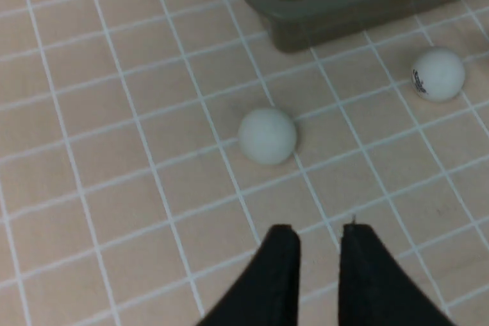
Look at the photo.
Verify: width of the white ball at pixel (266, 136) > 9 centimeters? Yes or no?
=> No.
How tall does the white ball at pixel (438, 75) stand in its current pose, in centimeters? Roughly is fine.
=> 4
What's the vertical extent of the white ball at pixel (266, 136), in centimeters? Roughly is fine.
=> 3
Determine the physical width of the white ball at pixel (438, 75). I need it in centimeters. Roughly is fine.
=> 4
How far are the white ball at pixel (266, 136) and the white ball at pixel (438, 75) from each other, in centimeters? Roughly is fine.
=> 13
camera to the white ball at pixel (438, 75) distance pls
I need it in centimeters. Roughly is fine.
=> 42
